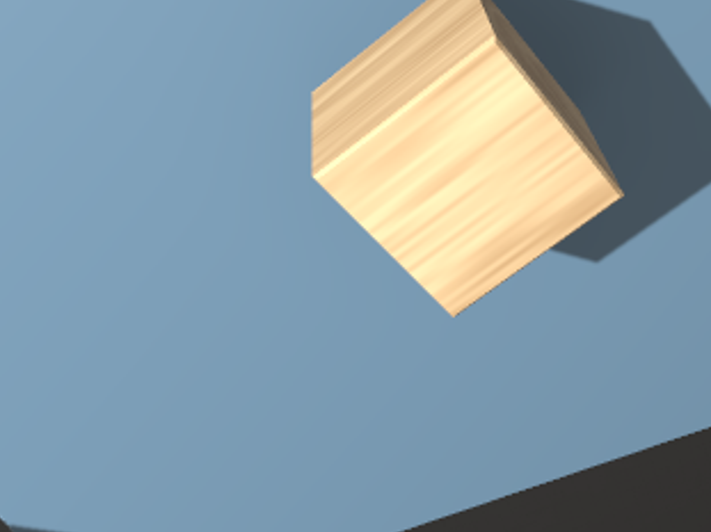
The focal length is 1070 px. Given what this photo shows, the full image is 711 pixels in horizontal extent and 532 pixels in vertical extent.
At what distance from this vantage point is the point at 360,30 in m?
0.248

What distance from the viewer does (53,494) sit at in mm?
318

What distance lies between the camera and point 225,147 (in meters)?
0.263

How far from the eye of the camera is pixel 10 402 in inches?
11.82

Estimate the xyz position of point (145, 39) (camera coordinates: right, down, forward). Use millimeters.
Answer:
(-47, -51, 248)

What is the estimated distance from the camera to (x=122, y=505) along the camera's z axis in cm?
32.1

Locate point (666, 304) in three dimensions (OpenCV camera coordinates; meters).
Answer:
(0.086, 0.011, 0.291)

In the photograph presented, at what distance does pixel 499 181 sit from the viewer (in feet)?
0.714

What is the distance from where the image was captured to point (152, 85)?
254mm

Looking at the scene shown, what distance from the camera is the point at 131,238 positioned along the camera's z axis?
27.5 cm

